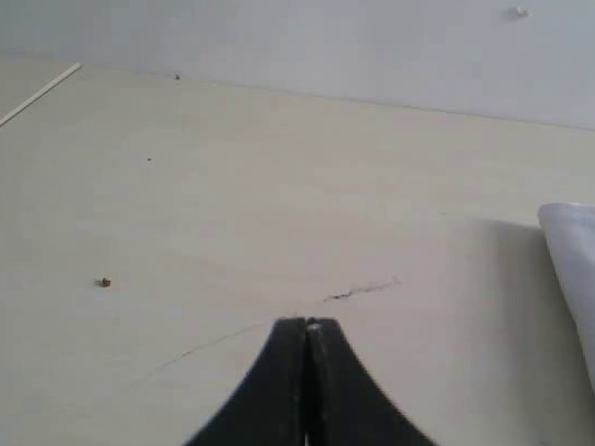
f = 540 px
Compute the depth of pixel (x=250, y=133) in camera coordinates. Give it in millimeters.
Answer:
583 millimeters.
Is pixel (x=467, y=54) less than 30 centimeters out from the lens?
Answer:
No.
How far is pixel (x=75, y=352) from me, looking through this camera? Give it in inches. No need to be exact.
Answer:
13 inches.
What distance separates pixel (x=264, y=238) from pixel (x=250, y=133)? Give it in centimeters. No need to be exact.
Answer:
19 centimeters.
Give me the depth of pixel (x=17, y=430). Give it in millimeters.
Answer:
289 millimeters.
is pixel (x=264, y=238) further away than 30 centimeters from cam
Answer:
Yes.
